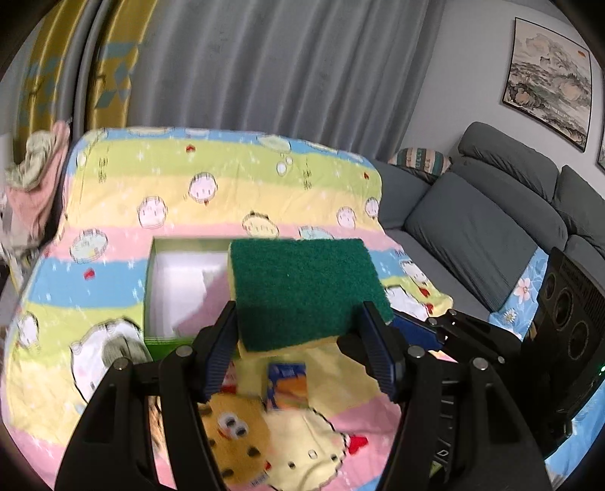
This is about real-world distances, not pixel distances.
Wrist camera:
The estimated distance from pixel 154,90 to pixel 210,163 is 510 mm.
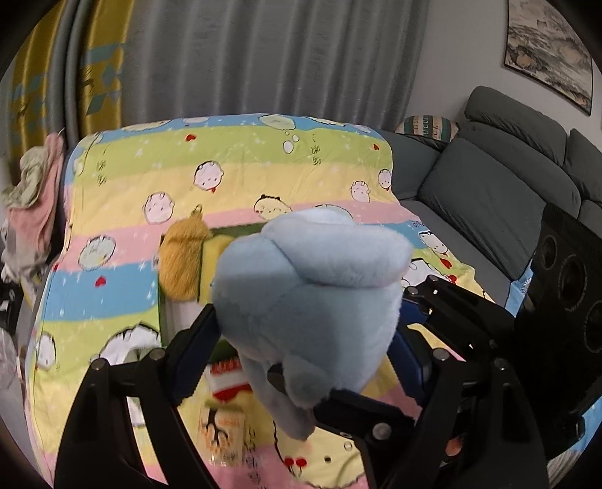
The estimated distance from pixel 236,438 to pixel 111,252 is 414 mm.
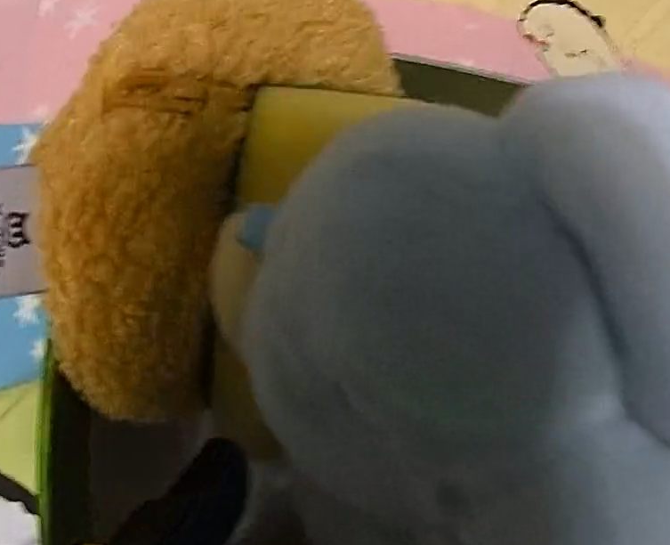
The estimated distance from pixel 503,524 to pixel 271,161 is 70 mm.
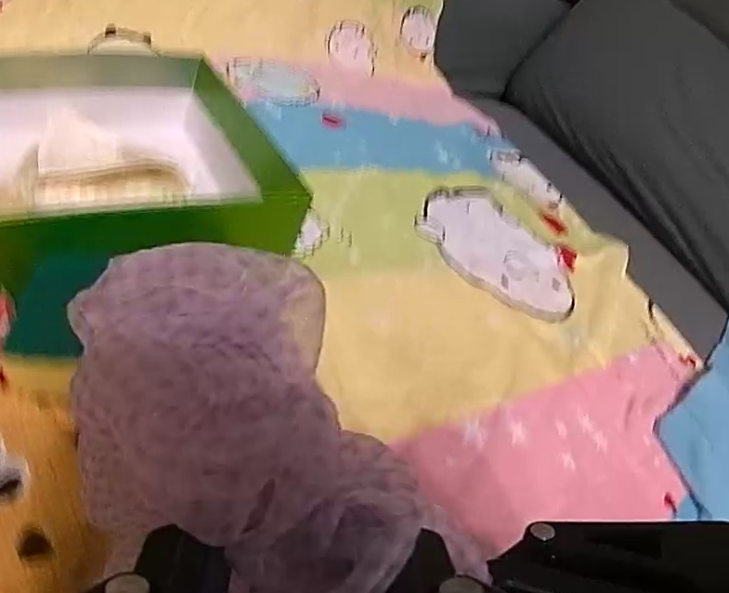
The estimated distance from pixel 480,98 to pixel 274,19 is 424 mm.
